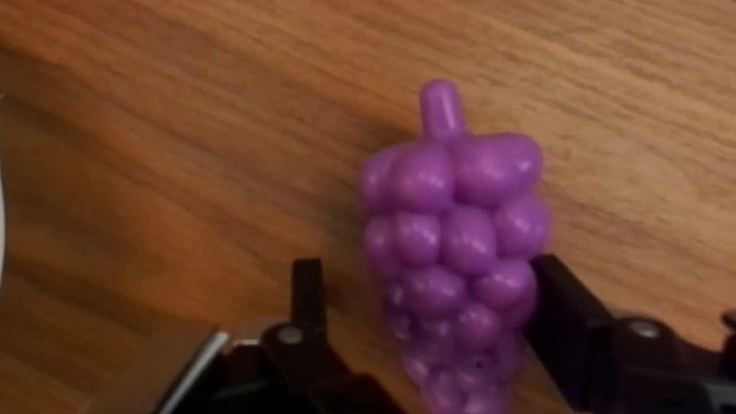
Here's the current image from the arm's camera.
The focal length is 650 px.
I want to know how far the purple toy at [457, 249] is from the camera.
14.3 cm.

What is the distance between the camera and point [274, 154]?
18.9 cm.

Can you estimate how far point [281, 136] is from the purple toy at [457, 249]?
7.0 cm.

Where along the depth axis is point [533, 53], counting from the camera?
18.8 cm.

